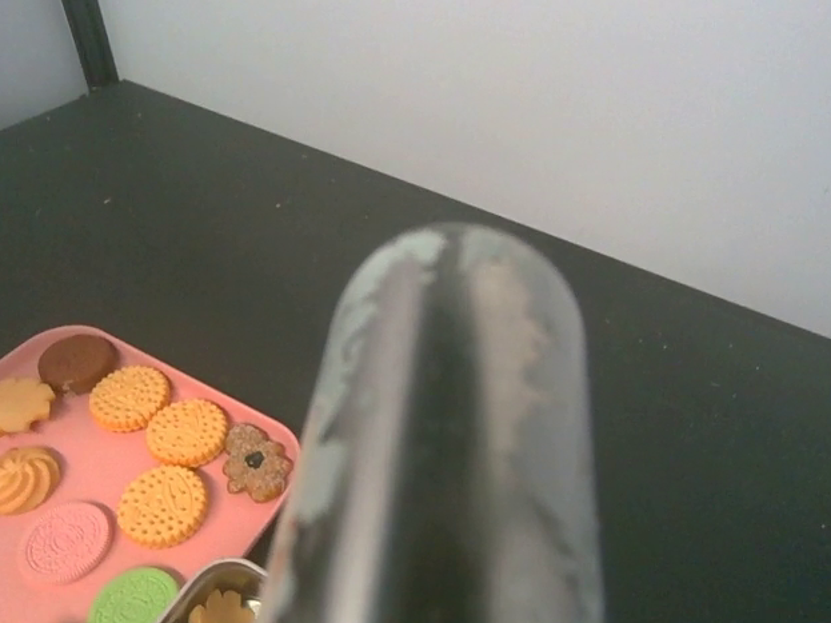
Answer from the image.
width across the orange cookie at (128,399) - 4.7 centimeters
